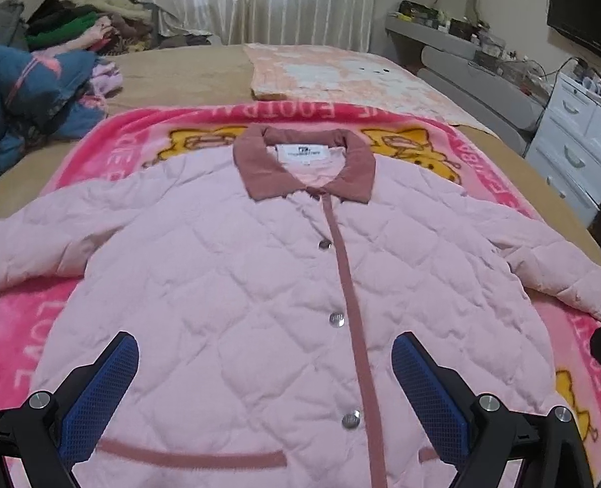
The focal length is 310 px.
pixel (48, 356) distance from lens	20cm
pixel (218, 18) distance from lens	197cm
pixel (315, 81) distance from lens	91cm
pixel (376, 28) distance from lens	231cm
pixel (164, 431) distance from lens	18cm
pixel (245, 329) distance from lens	26cm
